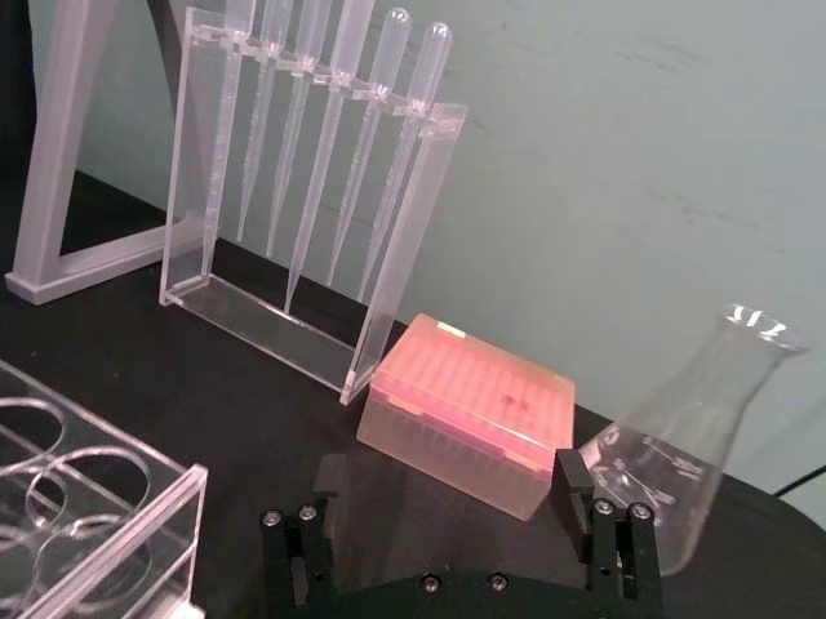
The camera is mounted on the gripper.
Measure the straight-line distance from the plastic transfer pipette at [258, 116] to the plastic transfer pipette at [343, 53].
2.9 inches

